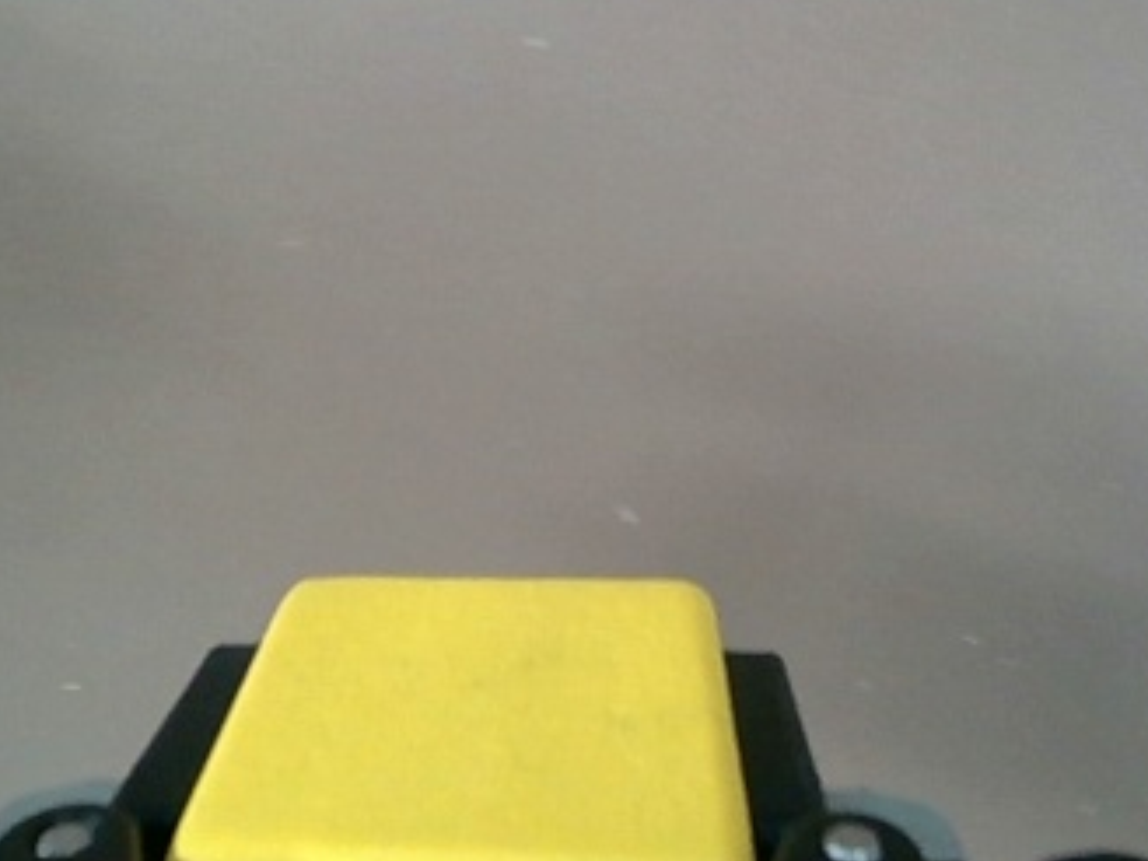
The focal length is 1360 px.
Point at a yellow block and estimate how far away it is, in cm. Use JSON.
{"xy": [463, 841], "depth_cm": 11.6}
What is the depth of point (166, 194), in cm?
41.4
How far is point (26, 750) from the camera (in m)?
0.452
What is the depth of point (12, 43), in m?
0.411
